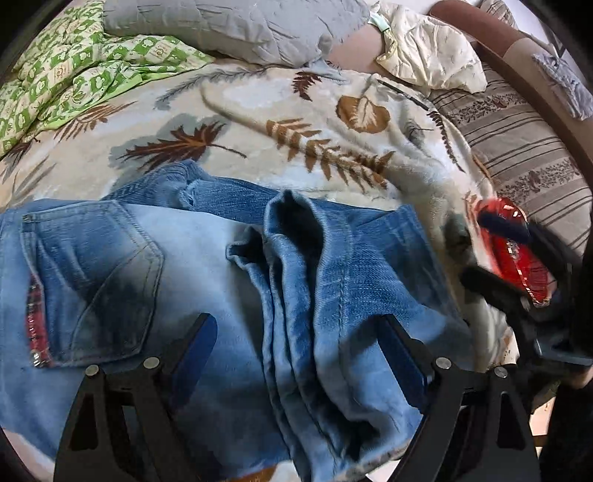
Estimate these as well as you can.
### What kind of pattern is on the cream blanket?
It has a print of leaves and fern-like fronds in brown and grey tones.

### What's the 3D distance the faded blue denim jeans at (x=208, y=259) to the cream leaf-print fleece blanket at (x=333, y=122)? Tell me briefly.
About 10 inches, straight-line.

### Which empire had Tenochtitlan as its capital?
The Aztec Empire

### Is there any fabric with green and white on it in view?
Yes, at the upper left.

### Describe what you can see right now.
A partly folded piece of blue denim clothing lies on a leaf-print blanket, with other bedding behind it and black gripper parts in the foreground.

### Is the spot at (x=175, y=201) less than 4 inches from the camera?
nope

